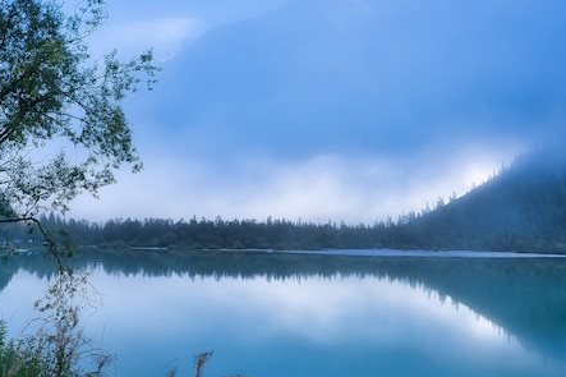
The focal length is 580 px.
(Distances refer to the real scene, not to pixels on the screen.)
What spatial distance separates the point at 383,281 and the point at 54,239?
4811 centimetres

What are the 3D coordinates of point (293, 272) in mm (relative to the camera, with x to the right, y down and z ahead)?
(1129, 9932, 69405)

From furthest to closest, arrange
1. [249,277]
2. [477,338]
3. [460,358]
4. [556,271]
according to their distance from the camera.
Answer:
1. [556,271]
2. [249,277]
3. [477,338]
4. [460,358]

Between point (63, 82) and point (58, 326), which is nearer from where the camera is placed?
point (58, 326)

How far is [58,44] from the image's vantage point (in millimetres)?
10880

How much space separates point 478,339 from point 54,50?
24045mm

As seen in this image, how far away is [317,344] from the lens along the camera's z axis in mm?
24746

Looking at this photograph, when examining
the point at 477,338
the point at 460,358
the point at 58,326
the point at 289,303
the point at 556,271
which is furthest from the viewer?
the point at 556,271

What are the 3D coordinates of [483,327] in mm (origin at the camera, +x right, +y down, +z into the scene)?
(10321, 7182, 31330)

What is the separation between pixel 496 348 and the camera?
26.0 metres

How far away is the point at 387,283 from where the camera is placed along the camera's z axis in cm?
5653

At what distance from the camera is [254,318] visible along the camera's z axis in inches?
1235

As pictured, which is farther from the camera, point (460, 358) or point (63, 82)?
point (460, 358)

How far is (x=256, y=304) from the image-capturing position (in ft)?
124

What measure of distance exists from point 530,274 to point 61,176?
67048mm

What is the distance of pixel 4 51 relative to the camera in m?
11.3

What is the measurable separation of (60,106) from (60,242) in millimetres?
3067

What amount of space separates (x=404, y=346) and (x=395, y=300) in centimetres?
1713

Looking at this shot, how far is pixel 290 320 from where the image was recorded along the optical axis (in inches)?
1246

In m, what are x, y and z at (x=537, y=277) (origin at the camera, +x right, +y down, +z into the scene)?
(26.49, 9.30, 63.60)

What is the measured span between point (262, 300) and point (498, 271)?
4370cm

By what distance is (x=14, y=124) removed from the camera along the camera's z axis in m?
10.6

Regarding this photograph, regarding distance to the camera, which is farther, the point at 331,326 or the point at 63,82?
the point at 331,326
